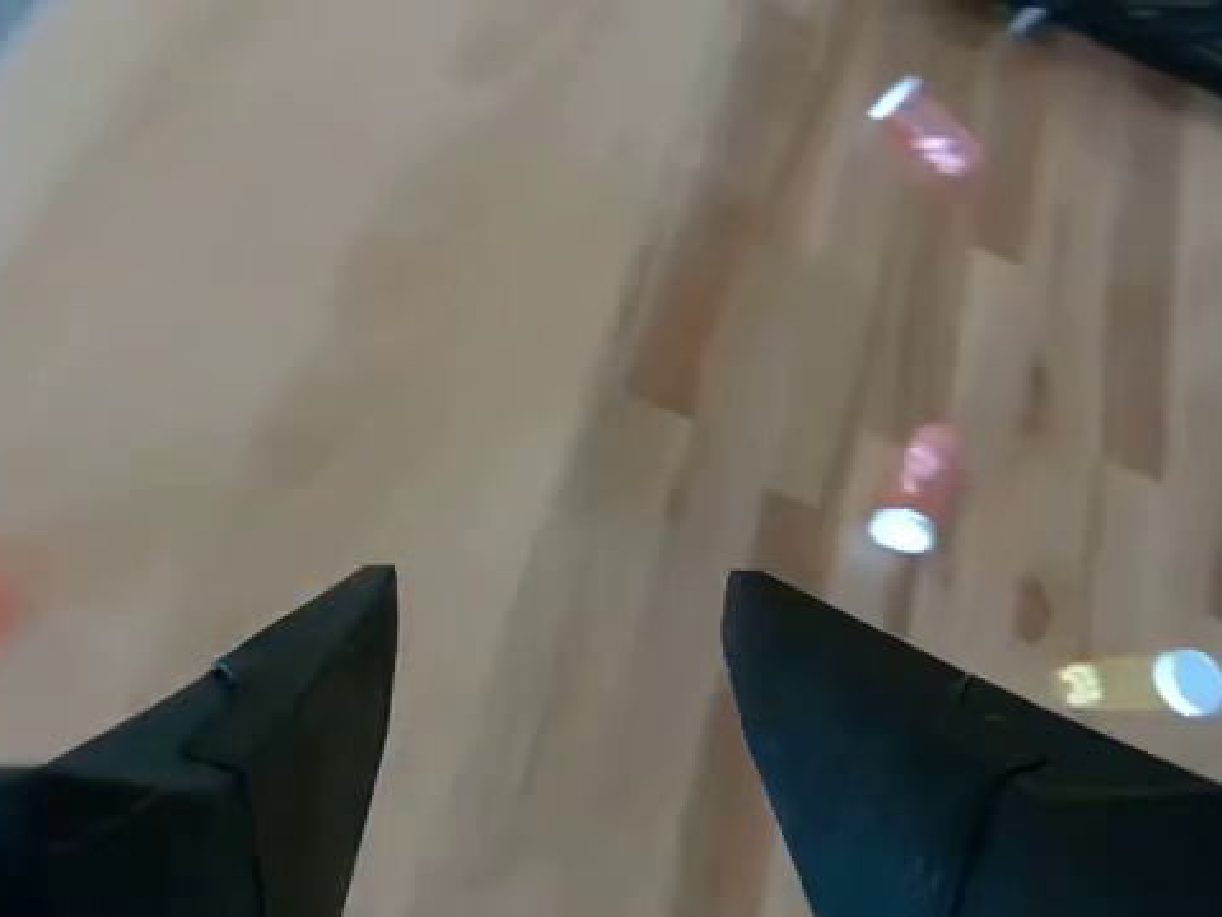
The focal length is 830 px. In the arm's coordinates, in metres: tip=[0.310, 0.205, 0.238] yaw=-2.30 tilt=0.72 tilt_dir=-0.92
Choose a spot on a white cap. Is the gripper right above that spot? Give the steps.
White cap: at (1190, 676)
Where the gripper would land: (478, 684)
Gap right in the picture ≈ 0.311 m
Gap up in the picture ≈ 0.014 m
Picture right, in the arm's axes = (cos(yaw), sin(yaw)) = (cos(-2.30), sin(-2.30)) = (-0.666, -0.746)
Picture up, in the arm's axes = (-sin(yaw), cos(yaw)) = (0.746, -0.666)
Move = gap right × picture right + gap up × picture up = 0.311 × (-0.666, -0.746) + 0.014 × (0.746, -0.666) = (-0.197, -0.241) m
Target = tip + move = (0.310, 0.205) + (-0.197, -0.241) = (0.113, -0.036) m
Distance to move = √((-0.197)² + (-0.241)²) = 0.311 m
Lined up (within 0.02 m)? 0.311 ≥ 0.02, so no
